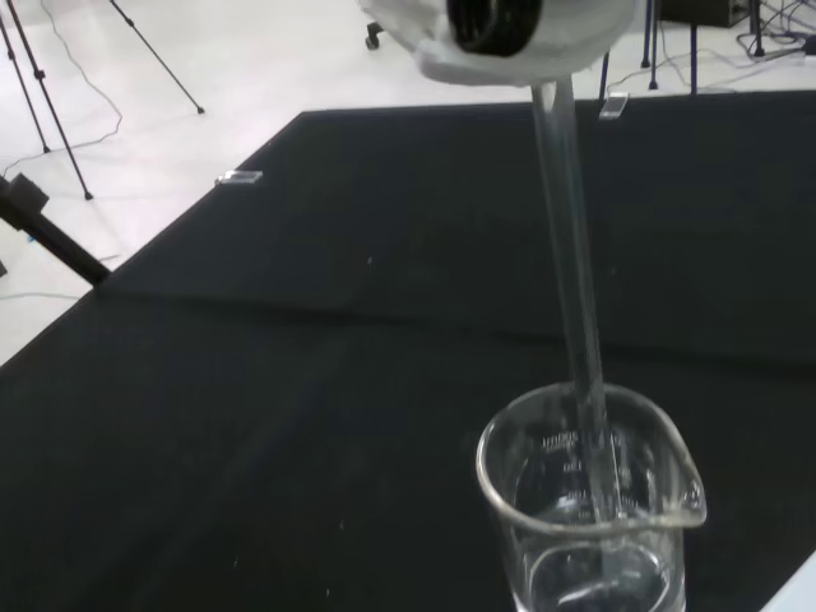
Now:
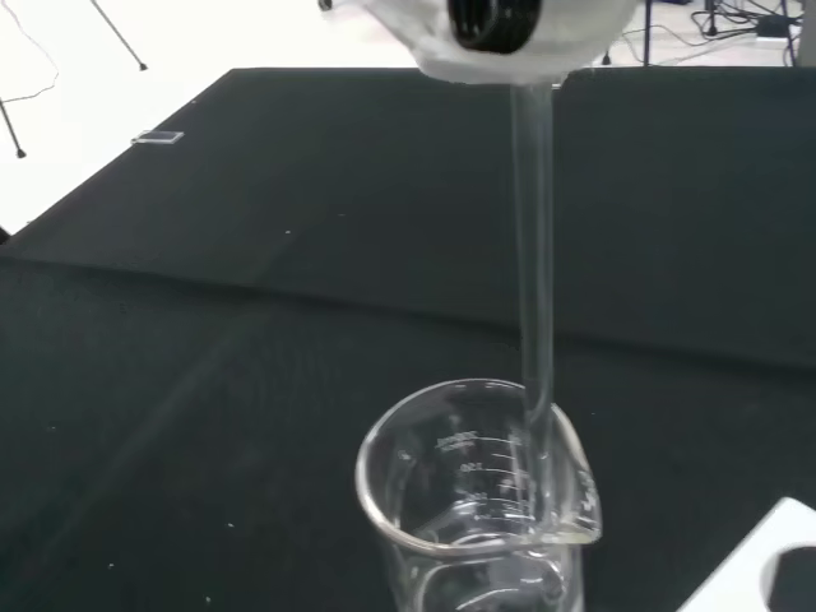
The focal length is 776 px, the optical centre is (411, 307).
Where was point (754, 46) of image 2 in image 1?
[803, 66]
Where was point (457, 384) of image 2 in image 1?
[561, 388]
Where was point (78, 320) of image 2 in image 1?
[183, 347]
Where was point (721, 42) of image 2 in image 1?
[768, 63]
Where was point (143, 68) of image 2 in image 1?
[201, 111]
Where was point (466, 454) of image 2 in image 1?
[568, 454]
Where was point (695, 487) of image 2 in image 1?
[782, 487]
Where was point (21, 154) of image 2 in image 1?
[88, 197]
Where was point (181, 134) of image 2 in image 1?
[261, 174]
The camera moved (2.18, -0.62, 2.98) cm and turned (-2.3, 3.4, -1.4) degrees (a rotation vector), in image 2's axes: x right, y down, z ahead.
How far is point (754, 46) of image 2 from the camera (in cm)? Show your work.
In image 1: (803, 66)
Lens distortion: small
With the camera's turn undone = (803, 66) rotated by (2.3, -3.4, 1.4) degrees = (757, 48)
Disparity in x = 757 - 754 = 3 px, too small to triangulate
Depth ≈ 232.2 cm
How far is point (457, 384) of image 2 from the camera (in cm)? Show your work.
In image 1: (561, 388)
Lens distortion: small
With the camera's turn undone = (561, 388) rotated by (2.3, -3.4, 1.4) degrees = (512, 359)
Disparity in x = 512 - 457 = 55 px
Pixels from centre = 512 - 411 = 101 px
Depth = (focal length * move right - pixels from centre * move ahead) / disparity = (776 * 2.18 - 101 * 2.98) / 55 = (1691.68 - 300.98) / 55 = 1390.7 / 55 = 25.3 cm
